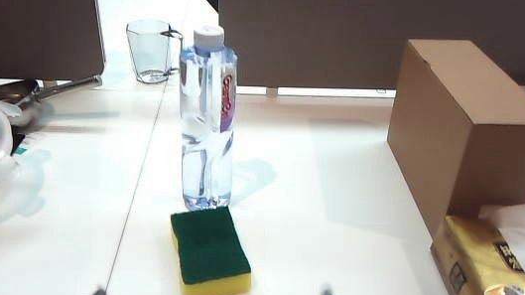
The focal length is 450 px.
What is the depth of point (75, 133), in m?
0.707
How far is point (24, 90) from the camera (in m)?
0.708
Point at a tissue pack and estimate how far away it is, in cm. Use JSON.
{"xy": [500, 294], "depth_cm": 41.0}
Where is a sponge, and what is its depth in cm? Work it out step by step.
Pixel: (210, 254)
Endpoints: (179, 259), (242, 249)
Size in pixels = √((242 − 179)² + (259 − 249)²) = 64 px
Physical size ≈ 6.6 cm
Distance = focal length × physical size ÷ size in pixels = 450 × 6.6 ÷ 64 = 46.4 cm
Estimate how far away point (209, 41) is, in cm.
46.0
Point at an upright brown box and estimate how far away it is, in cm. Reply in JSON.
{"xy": [466, 131], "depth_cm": 46.0}
